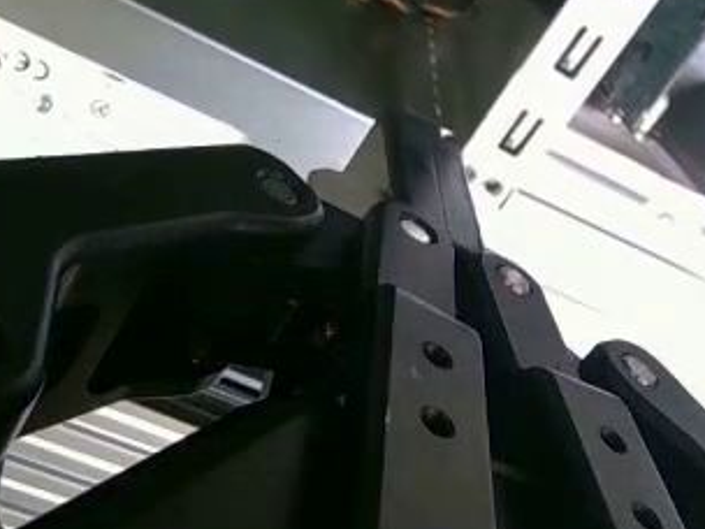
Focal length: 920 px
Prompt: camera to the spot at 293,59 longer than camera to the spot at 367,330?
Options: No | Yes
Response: Yes

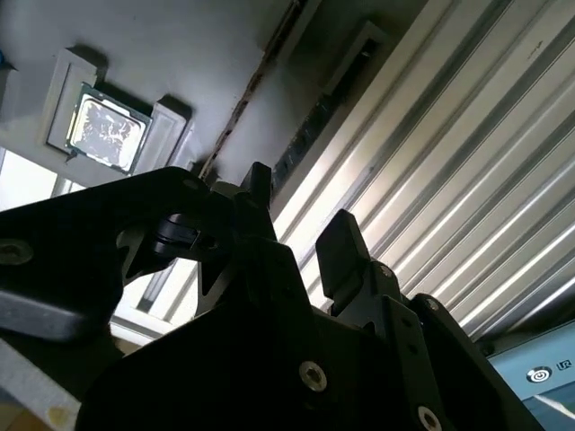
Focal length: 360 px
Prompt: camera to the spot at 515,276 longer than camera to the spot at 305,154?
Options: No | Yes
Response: Yes

